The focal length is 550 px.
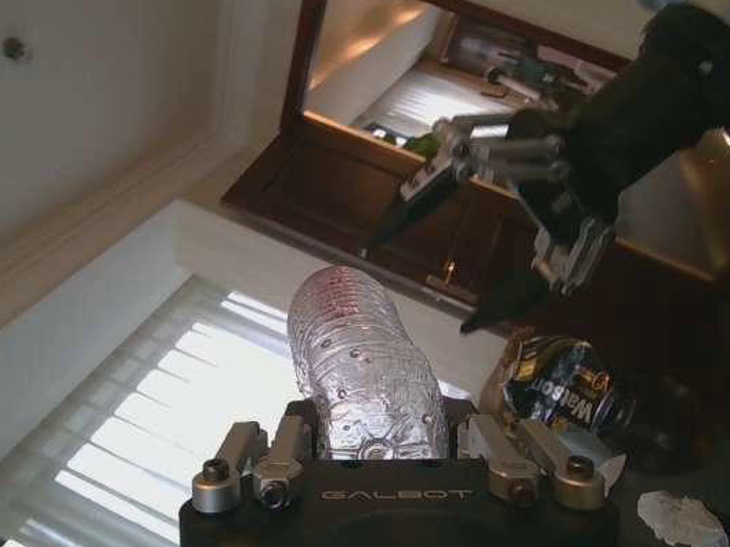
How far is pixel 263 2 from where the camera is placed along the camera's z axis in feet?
8.059

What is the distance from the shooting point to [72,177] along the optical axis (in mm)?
2118

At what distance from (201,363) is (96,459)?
69.6cm

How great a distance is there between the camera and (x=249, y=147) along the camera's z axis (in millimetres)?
2908

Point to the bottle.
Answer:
(362, 379)

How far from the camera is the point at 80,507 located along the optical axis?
2.167 m

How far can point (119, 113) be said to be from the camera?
7.264ft

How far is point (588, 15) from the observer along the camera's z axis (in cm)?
203.2

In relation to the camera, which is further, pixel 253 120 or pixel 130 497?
pixel 253 120

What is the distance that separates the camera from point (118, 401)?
8.402 feet

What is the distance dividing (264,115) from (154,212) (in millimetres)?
805

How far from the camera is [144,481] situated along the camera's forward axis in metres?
2.303

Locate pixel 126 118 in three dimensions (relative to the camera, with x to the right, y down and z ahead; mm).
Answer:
(-1003, -655, 2266)

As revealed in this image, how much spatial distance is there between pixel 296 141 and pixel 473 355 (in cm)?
134.1

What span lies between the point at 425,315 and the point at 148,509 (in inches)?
56.26

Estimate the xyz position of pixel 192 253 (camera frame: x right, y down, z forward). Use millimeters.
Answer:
(-854, -100, 2676)

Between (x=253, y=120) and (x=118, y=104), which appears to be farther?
(x=253, y=120)
